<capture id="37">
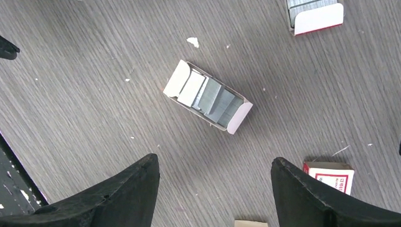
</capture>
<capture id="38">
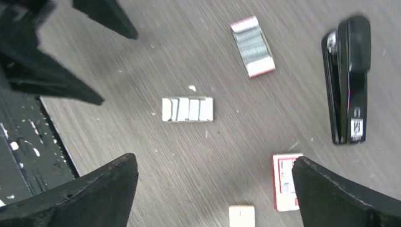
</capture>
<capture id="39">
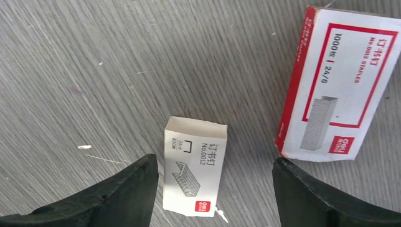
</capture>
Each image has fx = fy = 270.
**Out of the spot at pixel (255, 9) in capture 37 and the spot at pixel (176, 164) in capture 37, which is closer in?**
Between the spot at pixel (176, 164) in capture 37 and the spot at pixel (255, 9) in capture 37, the nearer to the camera turns out to be the spot at pixel (255, 9) in capture 37.

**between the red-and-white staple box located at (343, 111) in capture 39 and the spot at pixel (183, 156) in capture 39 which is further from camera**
Of the red-and-white staple box located at (343, 111) in capture 39 and the spot at pixel (183, 156) in capture 39, the one with the larger depth is the spot at pixel (183, 156) in capture 39.

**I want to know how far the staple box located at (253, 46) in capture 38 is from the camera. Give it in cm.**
The depth of the staple box located at (253, 46) in capture 38 is 35.6 centimetres.

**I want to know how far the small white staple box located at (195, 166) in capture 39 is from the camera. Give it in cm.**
The camera is separated from the small white staple box located at (195, 166) in capture 39 by 13.8 centimetres.

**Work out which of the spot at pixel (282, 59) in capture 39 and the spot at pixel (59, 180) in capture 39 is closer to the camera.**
Of the two, the spot at pixel (282, 59) in capture 39 and the spot at pixel (59, 180) in capture 39, the one nearest the camera is the spot at pixel (282, 59) in capture 39.

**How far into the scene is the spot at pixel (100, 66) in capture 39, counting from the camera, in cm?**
The spot at pixel (100, 66) in capture 39 is at a depth of 13.9 centimetres.

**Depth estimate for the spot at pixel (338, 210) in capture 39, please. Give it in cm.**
The estimated depth of the spot at pixel (338, 210) in capture 39 from the camera is 7.0 centimetres.

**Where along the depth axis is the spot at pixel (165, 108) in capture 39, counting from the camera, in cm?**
Along the camera's viewing axis, the spot at pixel (165, 108) in capture 39 is 14.5 centimetres out.

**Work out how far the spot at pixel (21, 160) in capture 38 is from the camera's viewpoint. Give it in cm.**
Seen from the camera, the spot at pixel (21, 160) in capture 38 lies at a depth of 38.1 centimetres.

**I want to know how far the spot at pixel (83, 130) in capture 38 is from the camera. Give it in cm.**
The camera is separated from the spot at pixel (83, 130) in capture 38 by 37.7 centimetres.

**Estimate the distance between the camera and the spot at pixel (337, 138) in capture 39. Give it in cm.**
The estimated depth of the spot at pixel (337, 138) in capture 39 from the camera is 12.1 centimetres.

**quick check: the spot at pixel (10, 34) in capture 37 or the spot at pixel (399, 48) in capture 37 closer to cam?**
Between the spot at pixel (10, 34) in capture 37 and the spot at pixel (399, 48) in capture 37, the one more in the foreground is the spot at pixel (399, 48) in capture 37.

